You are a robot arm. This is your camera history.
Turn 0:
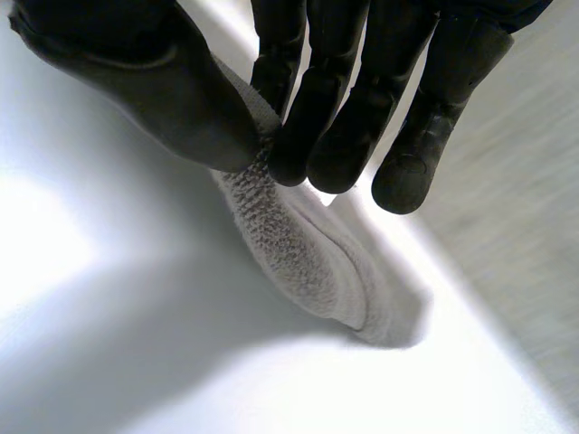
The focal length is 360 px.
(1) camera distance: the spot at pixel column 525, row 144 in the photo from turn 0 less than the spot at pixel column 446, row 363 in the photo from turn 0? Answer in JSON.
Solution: {"estimate": false}
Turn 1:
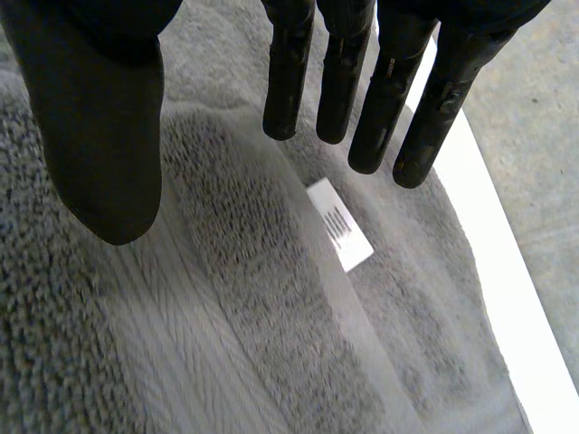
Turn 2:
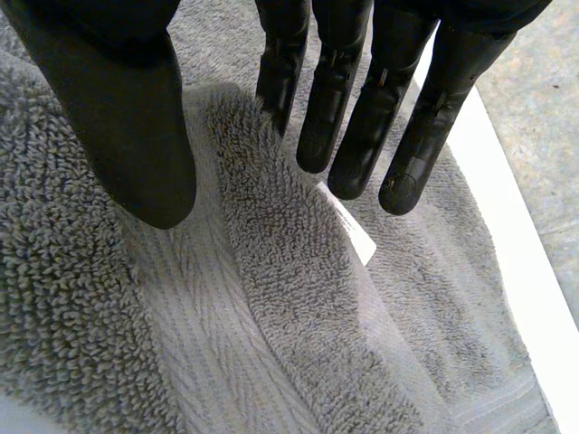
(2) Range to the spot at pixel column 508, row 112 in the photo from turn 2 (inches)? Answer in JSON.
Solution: {"estimate_in": 23.2}
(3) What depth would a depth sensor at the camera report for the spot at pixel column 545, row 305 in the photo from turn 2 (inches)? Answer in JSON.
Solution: {"estimate_in": 16.8}
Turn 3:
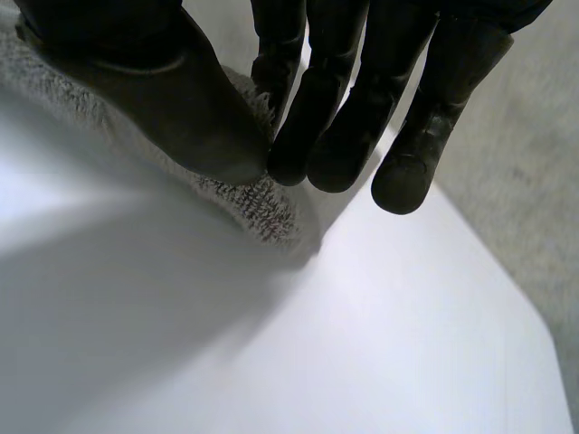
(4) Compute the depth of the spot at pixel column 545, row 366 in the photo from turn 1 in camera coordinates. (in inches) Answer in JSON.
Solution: {"estimate_in": 16.1}
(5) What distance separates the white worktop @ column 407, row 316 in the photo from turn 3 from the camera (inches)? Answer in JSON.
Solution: {"estimate_in": 11.0}
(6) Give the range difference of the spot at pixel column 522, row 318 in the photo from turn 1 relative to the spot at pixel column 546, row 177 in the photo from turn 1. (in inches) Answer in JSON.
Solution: {"estimate_in": -3.7}
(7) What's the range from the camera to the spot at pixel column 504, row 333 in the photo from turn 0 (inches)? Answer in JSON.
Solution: {"estimate_in": 23.5}
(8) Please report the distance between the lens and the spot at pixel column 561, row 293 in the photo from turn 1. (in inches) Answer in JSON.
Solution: {"estimate_in": 18.6}
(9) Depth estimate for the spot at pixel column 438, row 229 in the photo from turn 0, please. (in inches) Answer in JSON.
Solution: {"estimate_in": 25.2}
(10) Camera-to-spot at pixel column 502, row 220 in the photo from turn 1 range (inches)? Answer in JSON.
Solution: {"estimate_in": 20.7}
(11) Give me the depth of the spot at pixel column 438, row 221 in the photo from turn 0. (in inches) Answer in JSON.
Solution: {"estimate_in": 25.1}
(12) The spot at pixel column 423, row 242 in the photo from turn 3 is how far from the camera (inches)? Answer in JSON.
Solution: {"estimate_in": 15.8}
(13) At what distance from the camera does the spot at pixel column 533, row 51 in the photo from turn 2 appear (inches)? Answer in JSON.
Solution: {"estimate_in": 23.0}
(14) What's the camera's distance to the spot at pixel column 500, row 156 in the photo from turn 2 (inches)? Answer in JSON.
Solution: {"estimate_in": 21.9}
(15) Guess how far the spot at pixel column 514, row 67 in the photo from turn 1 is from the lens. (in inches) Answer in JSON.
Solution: {"estimate_in": 23.5}
